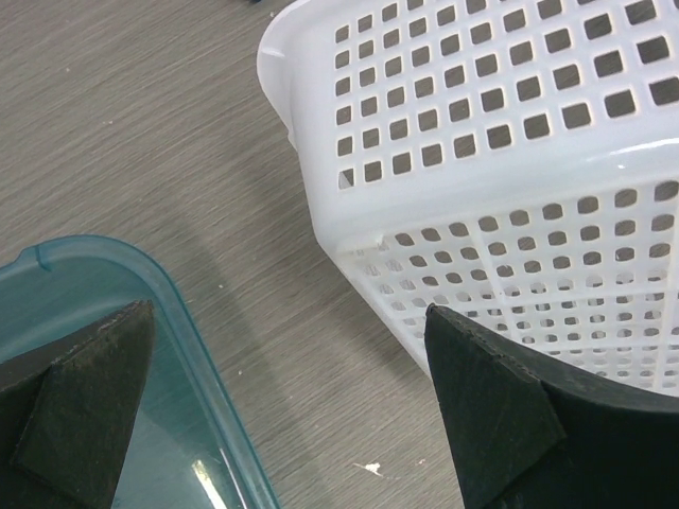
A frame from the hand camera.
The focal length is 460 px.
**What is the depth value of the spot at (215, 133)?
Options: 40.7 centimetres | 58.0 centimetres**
40.7 centimetres

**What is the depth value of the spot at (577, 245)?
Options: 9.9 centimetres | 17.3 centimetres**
17.3 centimetres

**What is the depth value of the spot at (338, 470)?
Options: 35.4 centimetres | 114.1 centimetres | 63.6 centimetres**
35.4 centimetres

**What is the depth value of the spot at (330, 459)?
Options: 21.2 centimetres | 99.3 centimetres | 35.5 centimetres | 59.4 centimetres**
35.5 centimetres

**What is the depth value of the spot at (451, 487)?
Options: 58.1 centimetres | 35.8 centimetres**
35.8 centimetres

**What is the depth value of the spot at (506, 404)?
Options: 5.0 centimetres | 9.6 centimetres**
9.6 centimetres

